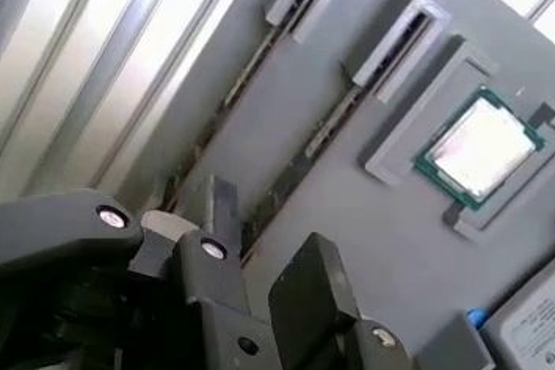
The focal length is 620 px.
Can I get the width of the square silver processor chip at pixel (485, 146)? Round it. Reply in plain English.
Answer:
About 0.03 metres across.
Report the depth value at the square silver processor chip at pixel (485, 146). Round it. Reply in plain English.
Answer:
Around 0.23 metres.
